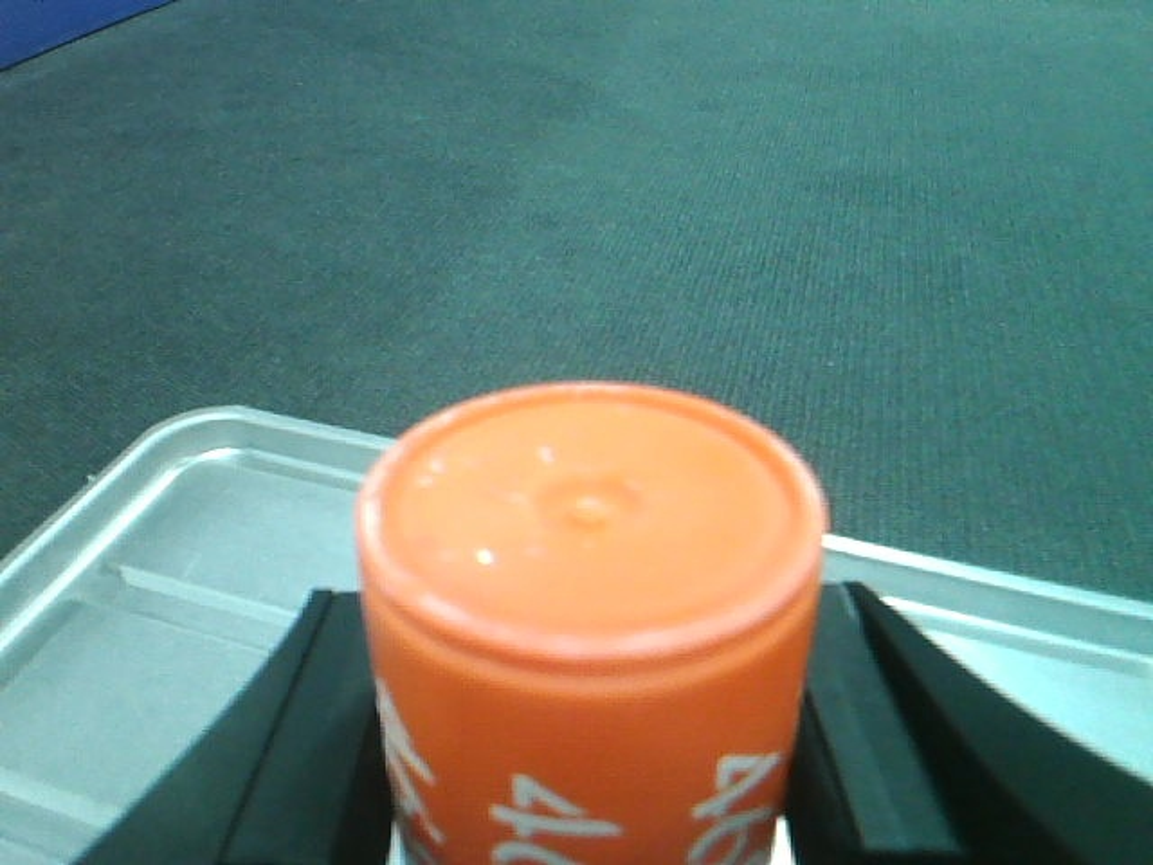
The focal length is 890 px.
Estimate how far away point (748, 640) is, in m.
0.069
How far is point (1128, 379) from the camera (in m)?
0.244
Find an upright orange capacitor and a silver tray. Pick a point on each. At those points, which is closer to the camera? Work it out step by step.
Upright orange capacitor: at (593, 593), depth ≈ 7.1 cm
Silver tray: at (161, 541), depth ≈ 18.3 cm
Compare the depths: 7.1 < 18.3
Closer to the camera: upright orange capacitor
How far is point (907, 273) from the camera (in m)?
0.288
